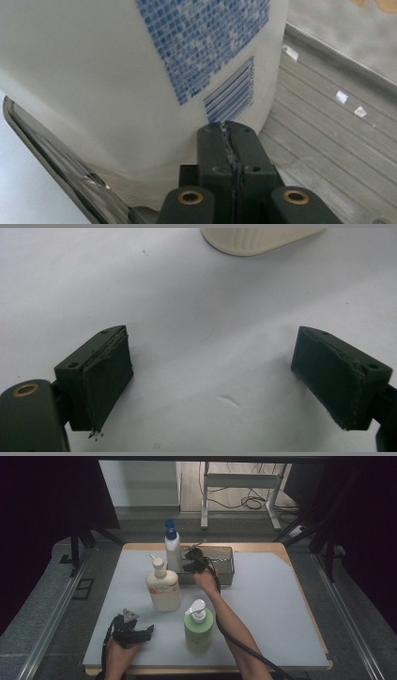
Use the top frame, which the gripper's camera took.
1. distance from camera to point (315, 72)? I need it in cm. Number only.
18.4
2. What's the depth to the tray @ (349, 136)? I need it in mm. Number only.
163
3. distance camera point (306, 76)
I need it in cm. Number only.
18.4
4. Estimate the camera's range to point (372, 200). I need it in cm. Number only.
14.6
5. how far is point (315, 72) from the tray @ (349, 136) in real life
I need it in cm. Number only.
4.3
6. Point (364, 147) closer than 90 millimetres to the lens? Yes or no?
No.
